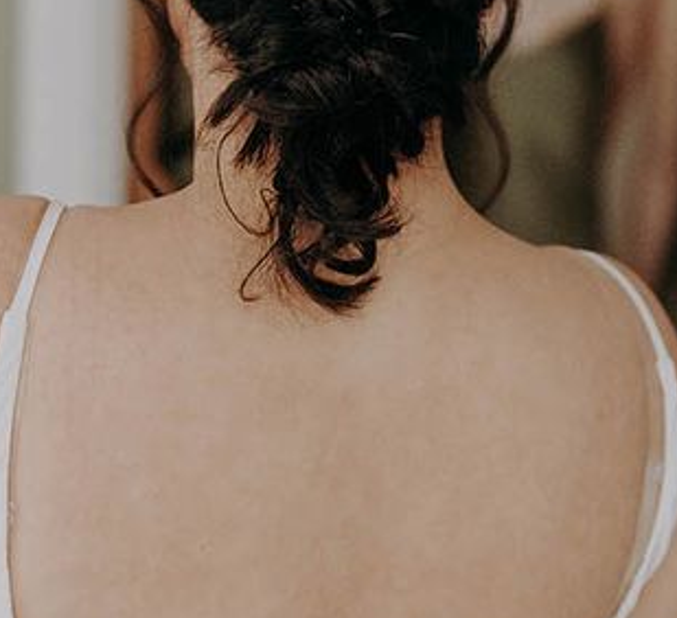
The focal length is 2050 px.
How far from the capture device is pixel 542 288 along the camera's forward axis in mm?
1026

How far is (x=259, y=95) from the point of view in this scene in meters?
0.93

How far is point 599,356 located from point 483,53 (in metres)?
0.16

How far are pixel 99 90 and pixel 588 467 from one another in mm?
1448

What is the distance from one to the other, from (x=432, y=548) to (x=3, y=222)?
26 cm

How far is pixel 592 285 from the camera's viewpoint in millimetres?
1049

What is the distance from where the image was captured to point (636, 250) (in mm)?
3229

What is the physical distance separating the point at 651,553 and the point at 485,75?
0.27 meters

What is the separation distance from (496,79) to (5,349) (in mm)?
2231

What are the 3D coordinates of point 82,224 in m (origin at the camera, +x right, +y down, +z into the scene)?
(-0.12, -0.04, 0.94)

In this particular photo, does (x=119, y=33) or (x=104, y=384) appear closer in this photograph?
(x=104, y=384)

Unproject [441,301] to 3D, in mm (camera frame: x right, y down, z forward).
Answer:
(50, -4, 987)

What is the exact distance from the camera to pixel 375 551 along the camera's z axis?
3.21 feet

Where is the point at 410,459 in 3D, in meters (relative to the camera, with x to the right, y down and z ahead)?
(0.03, 0.07, 0.98)

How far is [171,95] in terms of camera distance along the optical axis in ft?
10.2

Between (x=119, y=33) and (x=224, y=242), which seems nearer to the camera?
(x=224, y=242)

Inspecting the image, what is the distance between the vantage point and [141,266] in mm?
939

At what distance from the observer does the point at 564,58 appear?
3.04m

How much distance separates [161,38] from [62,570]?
26 cm

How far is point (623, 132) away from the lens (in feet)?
10.5
